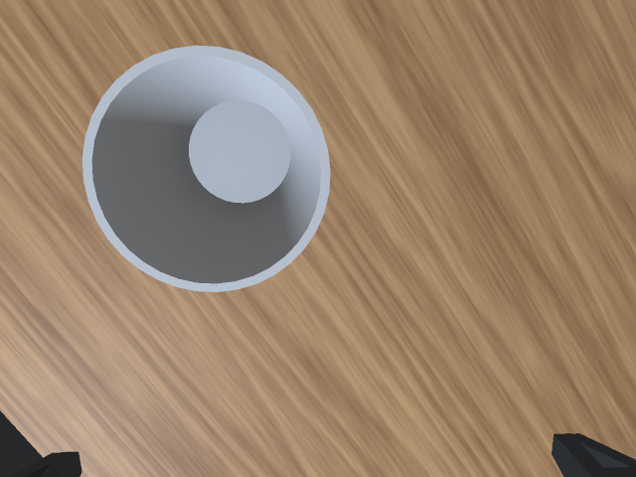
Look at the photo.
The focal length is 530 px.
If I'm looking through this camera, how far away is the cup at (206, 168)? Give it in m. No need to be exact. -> Roughly 0.25 m
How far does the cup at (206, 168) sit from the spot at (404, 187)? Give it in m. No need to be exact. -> Roughly 0.10 m
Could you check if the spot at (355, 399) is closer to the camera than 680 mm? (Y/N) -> Y
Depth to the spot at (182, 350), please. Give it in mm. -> Roughly 281 mm
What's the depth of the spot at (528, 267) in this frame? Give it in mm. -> Roughly 275 mm
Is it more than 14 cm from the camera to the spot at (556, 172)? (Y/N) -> Y
